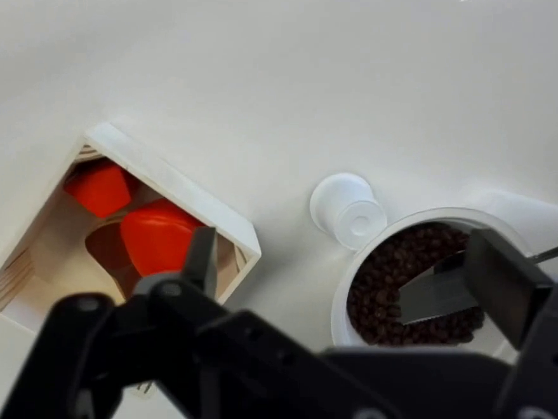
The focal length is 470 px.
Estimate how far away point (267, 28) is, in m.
0.321
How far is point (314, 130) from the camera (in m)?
0.343
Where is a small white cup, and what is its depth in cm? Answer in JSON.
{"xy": [346, 209], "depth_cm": 31.2}
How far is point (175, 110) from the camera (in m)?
0.330
